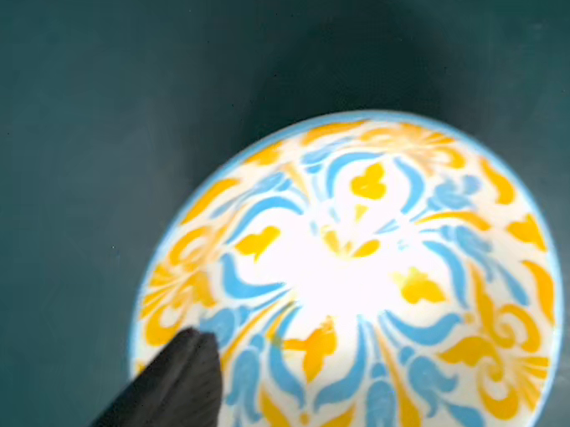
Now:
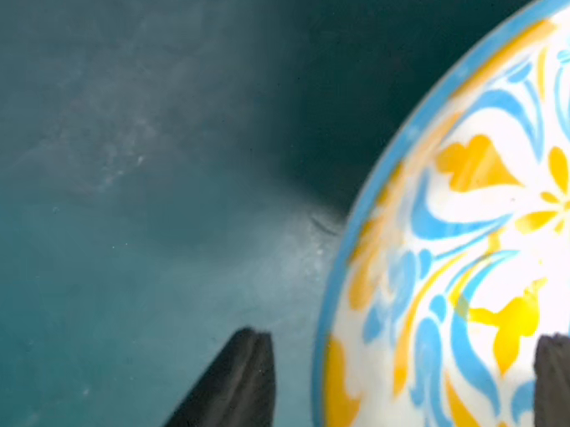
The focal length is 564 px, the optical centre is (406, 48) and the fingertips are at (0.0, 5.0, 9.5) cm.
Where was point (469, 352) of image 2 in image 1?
[282, 369]
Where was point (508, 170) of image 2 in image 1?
[293, 245]
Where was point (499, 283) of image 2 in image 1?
[303, 321]
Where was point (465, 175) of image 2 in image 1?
[263, 253]
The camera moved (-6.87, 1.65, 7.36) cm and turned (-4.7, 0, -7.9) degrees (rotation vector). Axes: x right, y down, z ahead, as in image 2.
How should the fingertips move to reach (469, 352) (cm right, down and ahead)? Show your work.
Match in image 1: (282, 369)
Lens distortion: small
Without the rotation = (282, 369) rotated by (4.7, 0, 7.9) degrees = (249, 292)
Shift in x = 249 - 469 = -220 px
Pixels from centre = 249 - 406 = -157 px
Depth = (focal length * move right - pixels from centre * move ahead) / shift = (564 * (-6.87) - (-157) * 7.36) / (-220) = (-3874.68 - (-1155.52)) / (-220) = -2719.16 / (-220) = 12.4 cm
Right of the camera ~ 1.4 cm
Down from the camera ~ 6.3 cm
From the fingertips = (right, down, depth) - fingertips = (1.4, 6.3, 12.4) - (0.0, 5.0, 9.5) = (1.4, 1.3, 2.9) cm
Between the fingers? no
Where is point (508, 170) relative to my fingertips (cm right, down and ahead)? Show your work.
Match in image 1: (293, 245)
Lens distortion: small
Without the rotation = (293, 245) rotated by (4.7, 0, 7.9) degrees = (273, 178)
Shift in x = 273 - 508 = -235 px
Pixels from centre = 273 - 406 = -133 px
Depth = (focal length * move right - pixels from centre * move ahead) / shift = (564 * (-6.87) - (-133) * 7.36) / (-235) = (-3874.68 - (-978.88)) / (-235) = -2895.8 / (-235) = 12.3 cm
Right of the camera ~ 2.2 cm
Down from the camera ~ 2.5 cm
From the fingertips = (right, down, depth) - fingertips = (2.2, 2.5, 12.3) - (0.0, 5.0, 9.5) = (2.2, -2.5, 2.8) cm
Between the fingers? no
